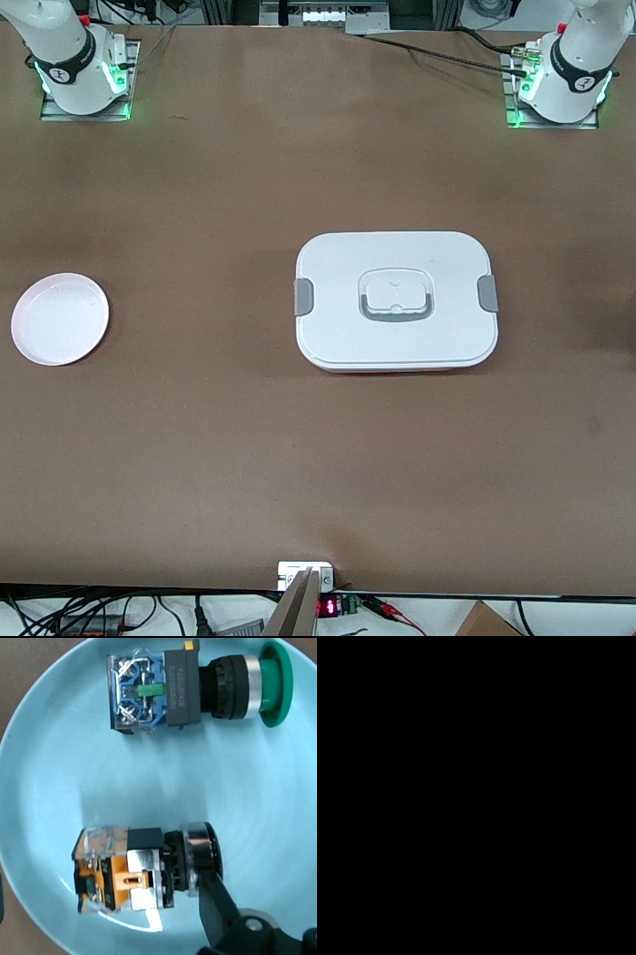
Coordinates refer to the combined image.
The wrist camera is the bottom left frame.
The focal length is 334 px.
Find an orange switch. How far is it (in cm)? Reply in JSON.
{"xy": [138, 874], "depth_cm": 14.5}
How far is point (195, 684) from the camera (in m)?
0.143
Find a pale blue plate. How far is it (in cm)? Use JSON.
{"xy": [44, 758], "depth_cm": 17.6}
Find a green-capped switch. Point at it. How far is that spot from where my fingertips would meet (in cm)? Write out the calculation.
Where the fingertips would meet: at (102, 878), depth ≈ 16.4 cm
Green-capped switch: at (190, 694), depth ≈ 14.4 cm
Forward = object depth - fingertip depth = 14.4 - 16.4 = -2.0 cm
Right of the fingertips ≈ 3.9 cm
Down from the fingertips ≈ -8.7 cm
Total distance = √(forward² + right² + down²) = √((-2.0)² + 3.9² + (-8.7)²) = 9.7 cm
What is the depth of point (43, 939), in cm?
19.2
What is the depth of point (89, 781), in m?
0.178
